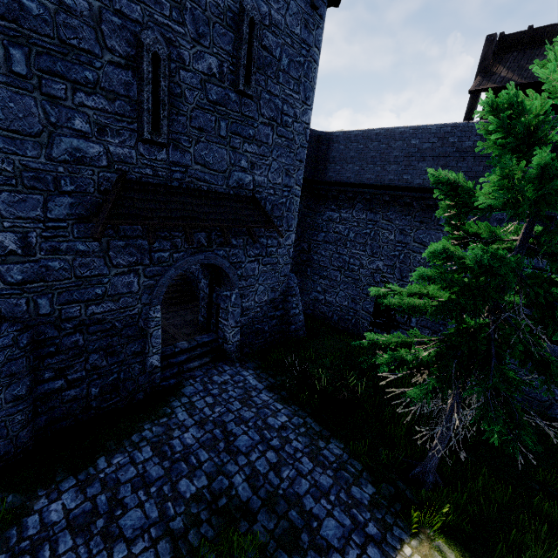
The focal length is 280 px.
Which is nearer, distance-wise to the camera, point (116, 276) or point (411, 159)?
point (116, 276)

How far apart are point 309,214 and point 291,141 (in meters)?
6.47

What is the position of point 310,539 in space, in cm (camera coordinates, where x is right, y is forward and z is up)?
(63, 551, -514)

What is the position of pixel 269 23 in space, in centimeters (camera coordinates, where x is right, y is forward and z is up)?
(-29, 884, 808)

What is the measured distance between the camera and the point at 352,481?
6684mm

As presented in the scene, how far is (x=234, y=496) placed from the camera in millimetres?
6199

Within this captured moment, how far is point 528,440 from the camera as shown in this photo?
4094 mm

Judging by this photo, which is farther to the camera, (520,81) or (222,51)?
(520,81)

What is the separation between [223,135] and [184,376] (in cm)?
817

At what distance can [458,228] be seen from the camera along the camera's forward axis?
6406mm

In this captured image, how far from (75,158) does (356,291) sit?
44.0 ft

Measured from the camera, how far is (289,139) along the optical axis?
35.3 feet

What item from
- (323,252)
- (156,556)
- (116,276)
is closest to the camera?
(156,556)

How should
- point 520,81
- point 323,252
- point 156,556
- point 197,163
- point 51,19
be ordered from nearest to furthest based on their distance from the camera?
point 156,556 < point 51,19 < point 197,163 < point 520,81 < point 323,252

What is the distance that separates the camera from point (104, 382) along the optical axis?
7770mm

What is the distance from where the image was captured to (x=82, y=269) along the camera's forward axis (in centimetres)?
695

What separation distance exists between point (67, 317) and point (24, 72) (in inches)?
206

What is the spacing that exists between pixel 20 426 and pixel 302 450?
6.65m

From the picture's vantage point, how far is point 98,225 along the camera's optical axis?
248 inches

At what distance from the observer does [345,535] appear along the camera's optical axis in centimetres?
557

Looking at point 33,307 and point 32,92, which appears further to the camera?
point 33,307

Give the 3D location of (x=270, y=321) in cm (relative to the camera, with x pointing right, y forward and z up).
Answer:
(-38, 1280, -194)

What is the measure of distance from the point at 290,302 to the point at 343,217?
19.6ft
